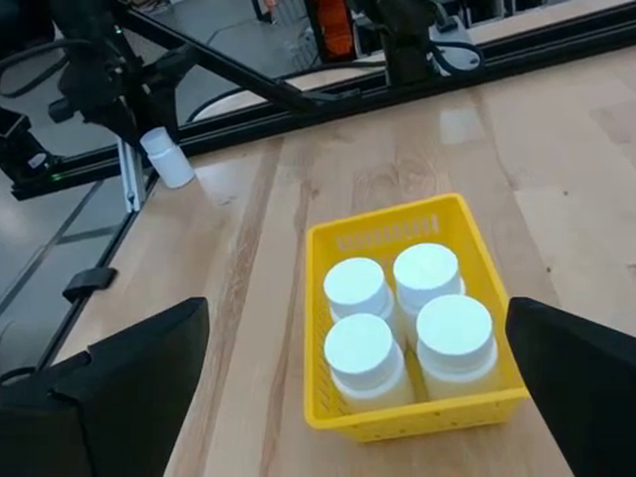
<question>What's the distance from my viewpoint to the spot at column 125, row 427? A rough figure will do. Spell it out.</question>
<answer>Seventy millimetres.</answer>
<question>Report the depth value at the spot at column 387, row 337. A rough figure will do. Spell it out.</question>
<answer>Two hundred thirteen millimetres.</answer>
<question>What's the z-distance of the spot at column 318, row 325 from the camera? A rough figure will do. Spell it out.</question>
<answer>Two hundred fifty-three millimetres.</answer>
<question>From the camera, how far is the spot at column 472, row 310? A rough figure will do. Spell it out.</question>
<answer>Two hundred nine millimetres.</answer>
<question>how far is it the spot at column 318, row 325 to the spot at column 472, row 310
A rough figure will do. Spell it out.</question>
<answer>Eighty-eight millimetres.</answer>
<question>am i right that the spot at column 202, row 316 is further from camera than the spot at column 390, row 35
Reply YES or NO.</question>
<answer>NO.</answer>
<question>Give me the range from the camera to the spot at column 93, row 39. A rough figure will do. Spell it out.</question>
<answer>Four hundred forty millimetres.</answer>
<question>Distance from the spot at column 93, row 39 to the spot at column 387, row 337? A rough figure will do. Spell it out.</question>
<answer>Four hundred thirty-four millimetres.</answer>
